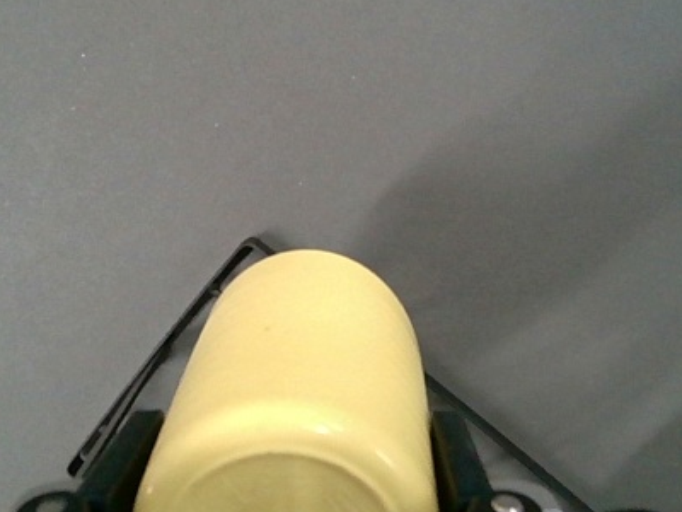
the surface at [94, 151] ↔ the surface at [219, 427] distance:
18 cm
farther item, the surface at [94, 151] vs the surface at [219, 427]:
the surface at [94, 151]
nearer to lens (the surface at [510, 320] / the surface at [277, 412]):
the surface at [277, 412]
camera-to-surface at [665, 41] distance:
27 cm
